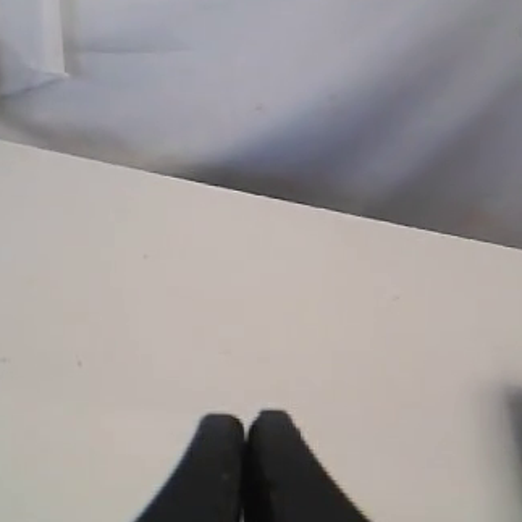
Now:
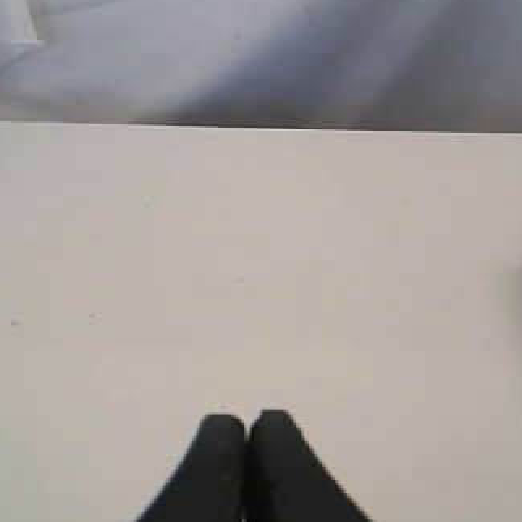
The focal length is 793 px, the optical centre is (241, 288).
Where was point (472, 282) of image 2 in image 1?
[446, 393]
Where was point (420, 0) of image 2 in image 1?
[435, 107]
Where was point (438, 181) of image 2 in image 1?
[427, 285]
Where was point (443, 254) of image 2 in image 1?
[422, 360]
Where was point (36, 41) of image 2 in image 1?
[63, 72]
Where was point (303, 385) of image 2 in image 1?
hidden
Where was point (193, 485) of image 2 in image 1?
on the gripper
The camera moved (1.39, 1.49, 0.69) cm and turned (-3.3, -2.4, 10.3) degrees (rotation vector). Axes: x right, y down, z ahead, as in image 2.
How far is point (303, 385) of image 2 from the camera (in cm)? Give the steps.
In image 1: hidden, so can't triangulate
Depth ~ 40.5 cm
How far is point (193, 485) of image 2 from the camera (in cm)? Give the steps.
In image 1: it moves with the camera, so can't triangulate
Depth ~ 9.2 cm
